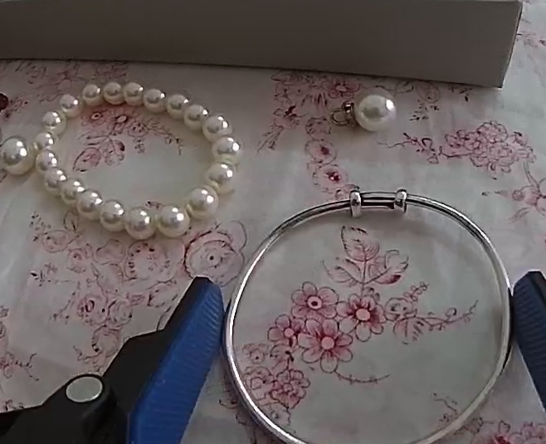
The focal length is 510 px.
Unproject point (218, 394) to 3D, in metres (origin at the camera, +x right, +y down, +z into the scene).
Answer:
(-0.014, 0.042, 0.120)

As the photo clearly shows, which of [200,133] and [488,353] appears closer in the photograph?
[488,353]

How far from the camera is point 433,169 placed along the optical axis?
142mm

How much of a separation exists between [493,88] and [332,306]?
9.1 centimetres

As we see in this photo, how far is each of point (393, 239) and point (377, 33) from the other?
0.204 ft

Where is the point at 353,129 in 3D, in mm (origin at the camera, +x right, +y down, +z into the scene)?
(24, -28, 154)

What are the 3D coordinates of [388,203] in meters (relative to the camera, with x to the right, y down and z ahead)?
(0.031, -0.005, 0.136)

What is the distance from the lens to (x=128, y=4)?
0.157m

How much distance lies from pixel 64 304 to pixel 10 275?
0.025 metres

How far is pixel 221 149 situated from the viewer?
15.1 centimetres

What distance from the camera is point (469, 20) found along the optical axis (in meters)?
0.131

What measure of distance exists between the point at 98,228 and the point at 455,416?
0.112 metres

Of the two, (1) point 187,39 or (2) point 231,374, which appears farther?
(1) point 187,39

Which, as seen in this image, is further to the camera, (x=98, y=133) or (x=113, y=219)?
(x=98, y=133)

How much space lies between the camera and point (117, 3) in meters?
0.158

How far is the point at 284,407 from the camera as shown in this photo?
0.116 metres

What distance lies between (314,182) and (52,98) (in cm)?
11.4

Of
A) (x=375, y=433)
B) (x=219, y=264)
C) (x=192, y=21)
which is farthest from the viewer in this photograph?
(x=192, y=21)

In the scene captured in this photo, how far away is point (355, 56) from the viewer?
0.510ft

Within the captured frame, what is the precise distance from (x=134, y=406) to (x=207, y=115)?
107 mm

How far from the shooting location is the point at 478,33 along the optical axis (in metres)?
0.134

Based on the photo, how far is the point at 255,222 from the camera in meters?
0.143

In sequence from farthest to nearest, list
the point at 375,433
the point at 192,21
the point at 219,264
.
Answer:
the point at 192,21, the point at 219,264, the point at 375,433
